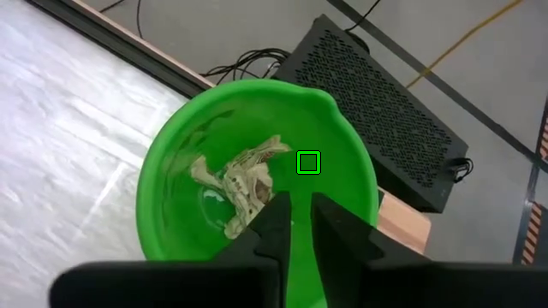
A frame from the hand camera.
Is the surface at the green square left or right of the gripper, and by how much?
right 2 cm

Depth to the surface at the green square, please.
27 cm

